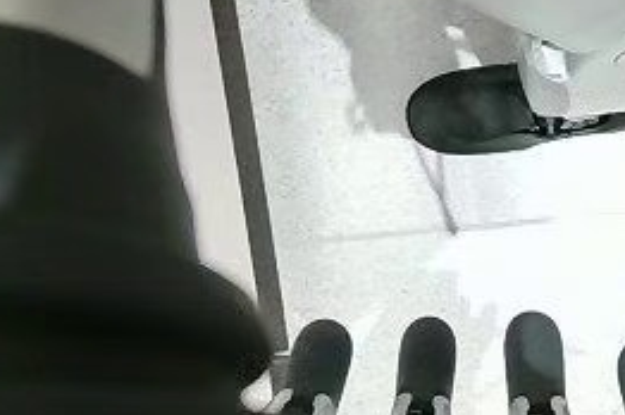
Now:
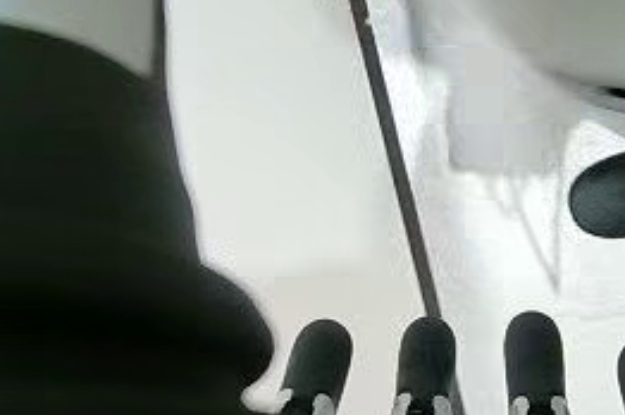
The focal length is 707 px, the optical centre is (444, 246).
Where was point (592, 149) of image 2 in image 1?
[436, 62]
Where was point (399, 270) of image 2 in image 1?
[218, 160]
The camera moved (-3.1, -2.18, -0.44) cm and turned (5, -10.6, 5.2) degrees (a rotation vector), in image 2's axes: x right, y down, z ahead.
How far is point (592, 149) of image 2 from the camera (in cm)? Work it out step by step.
In image 1: (436, 62)
Lens distortion: small
Corrected for the turn = (436, 62) rotated by (-5, 10.6, -5.2) degrees = (553, 120)
Shift in x = 553 - 592 = -39 px
Pixels from centre = 553 - 444 = 109 px
Depth = (focal length * move right - pixels from centre * move ahead) / shift = (707 * (-3.1) - 109 * (-0.44)) / (-39) = (-2191.7 - (-47.96)) / (-39) = -2143.74 / (-39) = 55.0 cm
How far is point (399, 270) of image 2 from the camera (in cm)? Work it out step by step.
In image 1: (218, 160)
Lens distortion: small
Corrected for the turn = (218, 160) rotated by (-5, 10.6, -5.2) degrees = (353, 238)
Shift in x = 353 - 399 = -46 px
Pixels from centre = 353 - 444 = -91 px
Depth = (focal length * move right - pixels from centre * move ahead) / shift = (707 * (-3.1) - (-91) * (-0.44)) / (-46) = (-2191.7 - 40.04) / (-46) = -2231.74 / (-46) = 48.5 cm
